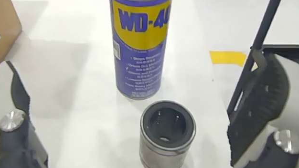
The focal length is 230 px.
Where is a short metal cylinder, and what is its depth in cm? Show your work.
Location: (168, 137)
Edge pixels: (139, 137), (193, 139)
Span in the image = sqrt((193 - 139)^2 + (139 - 137)^2) = 54 px
Physical span: about 4.8 cm
Distance from the camera = focal length * physical span / span in the image = 230 * 4.8 / 54 = 20.4 cm
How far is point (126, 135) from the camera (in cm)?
27.5
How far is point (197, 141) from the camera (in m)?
0.267
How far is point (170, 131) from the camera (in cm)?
22.0
